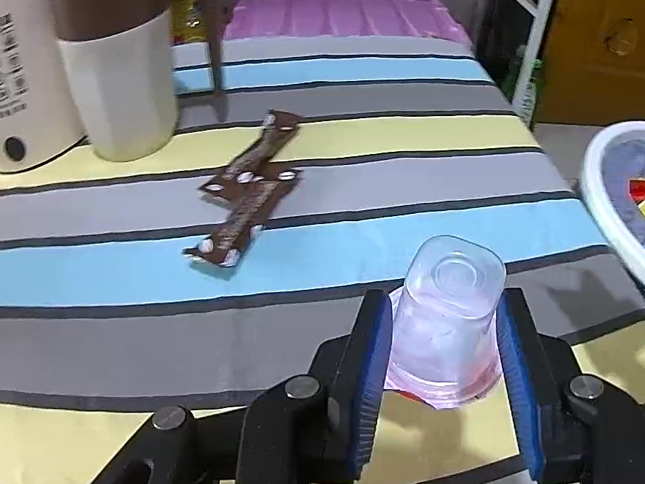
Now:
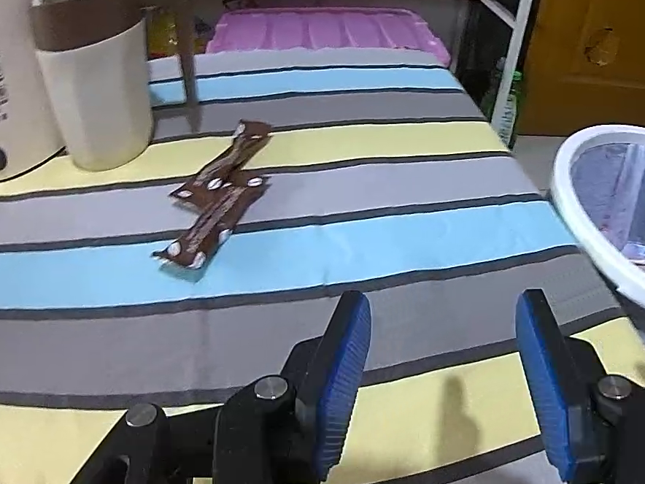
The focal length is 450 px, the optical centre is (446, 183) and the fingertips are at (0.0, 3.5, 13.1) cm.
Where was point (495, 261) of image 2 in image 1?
[530, 260]
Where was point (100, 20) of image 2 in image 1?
[125, 9]
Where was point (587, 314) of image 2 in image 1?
[617, 315]
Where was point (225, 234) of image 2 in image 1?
[257, 229]
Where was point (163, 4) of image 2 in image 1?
out of view
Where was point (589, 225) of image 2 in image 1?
[618, 223]
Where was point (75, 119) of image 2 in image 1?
[98, 109]
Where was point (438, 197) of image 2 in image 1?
[471, 193]
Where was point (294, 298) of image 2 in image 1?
[330, 297]
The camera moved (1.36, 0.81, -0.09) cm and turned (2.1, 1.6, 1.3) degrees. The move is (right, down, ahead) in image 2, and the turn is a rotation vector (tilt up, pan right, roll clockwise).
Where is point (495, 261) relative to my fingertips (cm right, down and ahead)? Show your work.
Same point in image 1: (530, 260)
Lens distortion: small
With the camera's turn undone = (530, 260) rotated by (-2.1, -1.6, -1.3) degrees = (520, 275)
Disparity in x = 520 − 495 = 25 px
Pixels from centre = 520 − 446 = 74 px
Depth = (focal length × move right − pixels from centre × move ahead) / disparity = (450 × 1.36 − 74 × (-0.09)) / 25 = (612 − (-6.66)) / 25 = 618.66 / 25 = 24.7 cm
Right of the camera = (x − centre x) × depth / focal length = (495 − 446) × 24.7 / 450 = 2.7 cm
Down from the camera = (y − centre y) × depth / focal length = (261 − 183) × 24.7 / 450 = 4.3 cm
Offset = (right, down, depth) − fingertips = (2.7, 4.3, 24.7) − (0.0, 3.5, 13.1) = (2.7, 0.8, 11.6) cm
If I closed now, would that point be between the fingertips? no
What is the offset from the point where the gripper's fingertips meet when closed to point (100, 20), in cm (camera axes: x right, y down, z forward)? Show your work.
Same point in image 1: (125, 9)
Lens distortion: too large to triangulate
Depth ≈ 19.6 cm
Right of the camera ≈ -20.7 cm
Down from the camera ≈ -9.7 cm
Offset = (right, down, depth) − fingertips = (-20.7, -9.7, 19.6) − (0.0, 3.5, 13.1) = (-20.7, -13.2, 6.5) cm
If I closed now, would that point be between the fingertips? no
